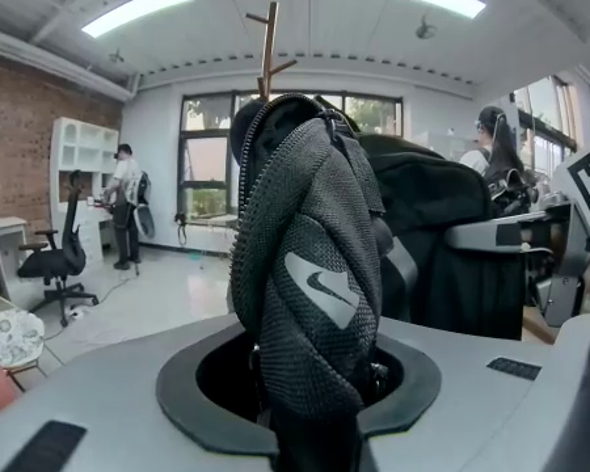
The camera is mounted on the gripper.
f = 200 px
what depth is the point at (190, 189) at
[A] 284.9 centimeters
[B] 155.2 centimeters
A
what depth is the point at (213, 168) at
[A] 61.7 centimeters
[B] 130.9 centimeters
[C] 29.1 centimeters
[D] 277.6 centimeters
D
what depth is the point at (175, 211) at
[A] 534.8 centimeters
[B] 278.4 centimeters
B
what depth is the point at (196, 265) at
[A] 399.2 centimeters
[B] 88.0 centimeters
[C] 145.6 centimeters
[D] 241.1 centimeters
D
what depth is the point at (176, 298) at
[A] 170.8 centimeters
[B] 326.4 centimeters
A
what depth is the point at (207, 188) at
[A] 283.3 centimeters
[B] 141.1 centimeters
A
